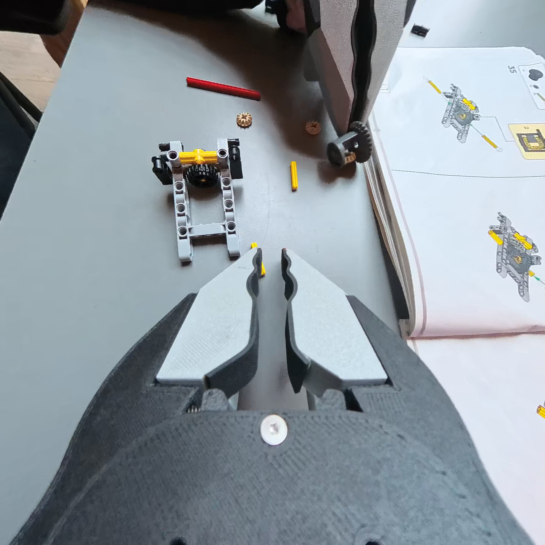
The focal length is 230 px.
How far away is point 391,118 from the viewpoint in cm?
19.1

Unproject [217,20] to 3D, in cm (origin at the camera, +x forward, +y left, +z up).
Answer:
(21.9, 5.3, 24.1)

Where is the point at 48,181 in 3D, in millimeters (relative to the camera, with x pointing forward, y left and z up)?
(166, 163, 66)

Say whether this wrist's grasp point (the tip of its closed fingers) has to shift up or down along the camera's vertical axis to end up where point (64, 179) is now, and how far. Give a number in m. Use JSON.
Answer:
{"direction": "up", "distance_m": 0.054}

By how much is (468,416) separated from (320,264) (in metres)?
0.126

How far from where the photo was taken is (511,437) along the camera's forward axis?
134mm

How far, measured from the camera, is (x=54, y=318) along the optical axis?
5.59 inches

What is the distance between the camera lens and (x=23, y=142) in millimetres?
179

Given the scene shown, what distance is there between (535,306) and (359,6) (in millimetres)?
224

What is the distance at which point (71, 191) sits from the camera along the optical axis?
165mm

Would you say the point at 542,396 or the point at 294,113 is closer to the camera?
the point at 542,396

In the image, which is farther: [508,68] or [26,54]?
[26,54]

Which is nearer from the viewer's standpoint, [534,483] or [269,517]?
[269,517]

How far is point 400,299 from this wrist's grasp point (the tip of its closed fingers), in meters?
0.095

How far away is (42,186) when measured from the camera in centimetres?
16.5

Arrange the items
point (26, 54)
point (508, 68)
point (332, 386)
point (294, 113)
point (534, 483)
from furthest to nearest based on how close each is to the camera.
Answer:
point (26, 54), point (508, 68), point (294, 113), point (534, 483), point (332, 386)

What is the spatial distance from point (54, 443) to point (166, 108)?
0.241 metres

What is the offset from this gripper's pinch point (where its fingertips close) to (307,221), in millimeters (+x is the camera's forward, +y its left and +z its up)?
(16, -26, 24)

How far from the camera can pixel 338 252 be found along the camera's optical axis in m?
0.164

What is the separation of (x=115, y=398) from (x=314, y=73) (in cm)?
22.6

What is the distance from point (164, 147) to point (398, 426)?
7.65 inches

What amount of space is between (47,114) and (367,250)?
0.887ft

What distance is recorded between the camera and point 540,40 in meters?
0.234

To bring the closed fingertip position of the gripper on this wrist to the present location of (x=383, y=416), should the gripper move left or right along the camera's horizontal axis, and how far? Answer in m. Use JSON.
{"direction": "right", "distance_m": 0.027}

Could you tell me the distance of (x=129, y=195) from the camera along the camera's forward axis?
0.548 feet

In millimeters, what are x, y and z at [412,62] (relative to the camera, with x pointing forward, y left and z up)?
(215, -131, 197)

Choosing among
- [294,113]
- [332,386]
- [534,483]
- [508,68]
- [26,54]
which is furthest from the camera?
[26,54]
